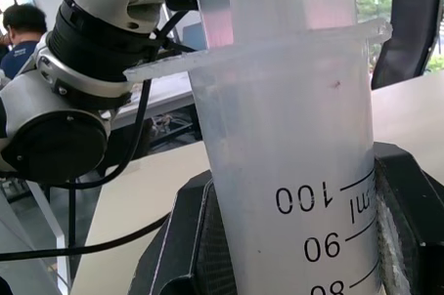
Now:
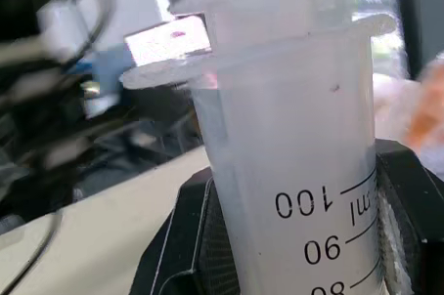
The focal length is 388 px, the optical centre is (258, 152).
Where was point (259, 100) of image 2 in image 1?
moved
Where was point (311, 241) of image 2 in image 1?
moved
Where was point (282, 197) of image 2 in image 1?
moved
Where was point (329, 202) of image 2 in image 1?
moved
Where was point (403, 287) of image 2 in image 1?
on the gripper
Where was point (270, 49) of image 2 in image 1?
moved
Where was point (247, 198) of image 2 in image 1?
moved
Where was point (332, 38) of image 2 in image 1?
moved
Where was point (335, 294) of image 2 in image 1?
moved
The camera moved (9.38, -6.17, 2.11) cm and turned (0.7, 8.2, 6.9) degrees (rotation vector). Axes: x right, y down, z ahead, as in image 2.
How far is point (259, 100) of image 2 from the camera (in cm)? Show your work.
In image 1: it moved, so can't triangulate
Estimated depth ≈ 6.8 cm
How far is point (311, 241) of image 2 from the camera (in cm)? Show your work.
In image 1: it moved, so can't triangulate
Estimated depth ≈ 7.5 cm
